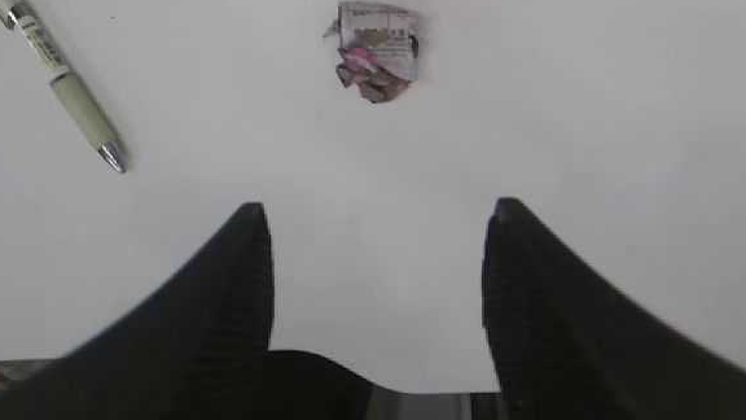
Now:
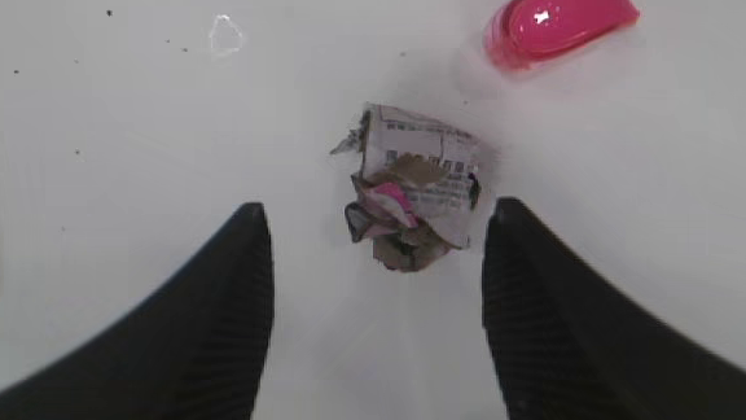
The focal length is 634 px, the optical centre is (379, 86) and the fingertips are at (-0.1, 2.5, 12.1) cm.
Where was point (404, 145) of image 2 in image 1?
[364, 24]
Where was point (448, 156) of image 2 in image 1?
[393, 26]
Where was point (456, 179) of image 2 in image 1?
[400, 40]
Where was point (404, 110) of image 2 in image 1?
[363, 2]
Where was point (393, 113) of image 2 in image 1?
[356, 5]
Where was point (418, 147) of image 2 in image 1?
[373, 24]
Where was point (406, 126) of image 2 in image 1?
[364, 12]
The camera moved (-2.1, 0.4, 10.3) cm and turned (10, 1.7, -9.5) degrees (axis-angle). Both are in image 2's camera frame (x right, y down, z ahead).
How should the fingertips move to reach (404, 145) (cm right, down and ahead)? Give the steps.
Same point in image 1: (364, 24)
Lens distortion: small
Without the rotation = (364, 24) rotated by (-10, -1.7, 9.5) degrees = (347, 131)
Parallax in x = 347 − 404 = -57 px
Pixels from centre = 347 − 379 = -32 px
Depth = (focal length × move right − pixels from centre × move ahead) / parallax = (634 × (-2.1) − (-32) × 10.3) / (-57) = (-1331.4 − (-329.6)) / (-57) = -1001.8 / (-57) = 17.6 cm
Right of the camera = (x − centre x) × depth / focal length = (404 − 379) × 17.6 / 634 = 0.7 cm
Down from the camera = (y − centre y) × depth / focal length = (145 − 86) × 17.6 / 634 = 1.6 cm
From the fingertips = (right, down, depth) − fingertips = (0.7, 1.6, 17.6) − (-0.1, 2.5, 12.1) = (0.8, -0.9, 5.5) cm
Between the fingers? no
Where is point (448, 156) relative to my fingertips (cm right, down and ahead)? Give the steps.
Same point in image 1: (393, 26)
Lens distortion: small
Without the rotation = (393, 26) rotated by (-10, -1.7, 9.5) degrees = (375, 138)
Parallax in x = 375 − 448 = -73 px
Pixels from centre = 375 − 379 = -4 px
Depth = (focal length × move right − pixels from centre × move ahead) / parallax = (634 × (-2.1) − (-4) × 10.3) / (-73) = (-1331.4 − (-41.2)) / (-73) = -1290.2 / (-73) = 17.7 cm
Right of the camera = (x − centre x) × depth / focal length = (448 − 379) × 17.7 / 634 = 1.9 cm
Down from the camera = (y − centre y) × depth / focal length = (156 − 86) × 17.7 / 634 = 2.0 cm
From the fingertips = (right, down, depth) − fingertips = (1.9, 2.0, 17.7) − (-0.1, 2.5, 12.1) = (2.0, -0.5, 5.6) cm
Between the fingers? no
